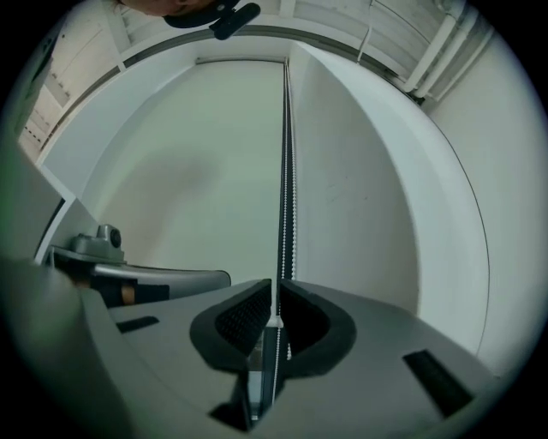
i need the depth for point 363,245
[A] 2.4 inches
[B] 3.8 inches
[B]
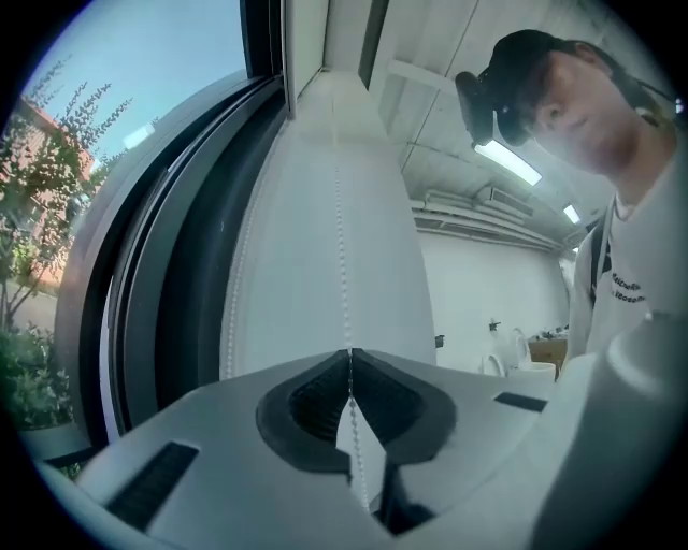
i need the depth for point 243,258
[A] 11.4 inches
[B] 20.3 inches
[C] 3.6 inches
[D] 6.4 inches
[D]
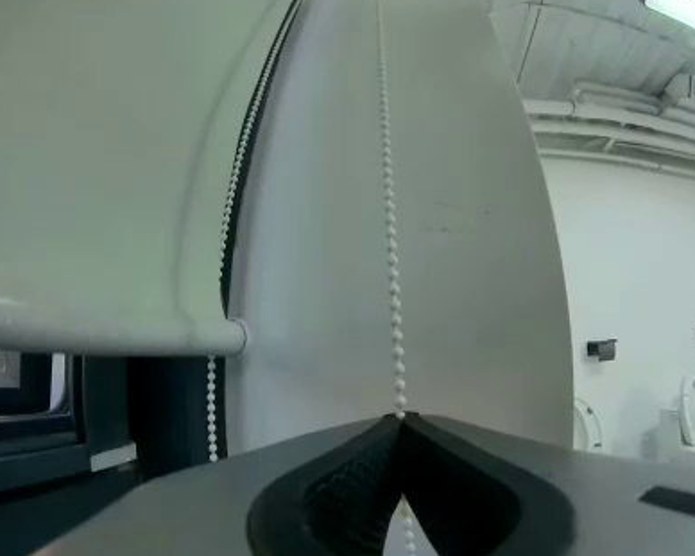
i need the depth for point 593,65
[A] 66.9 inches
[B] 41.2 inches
[B]
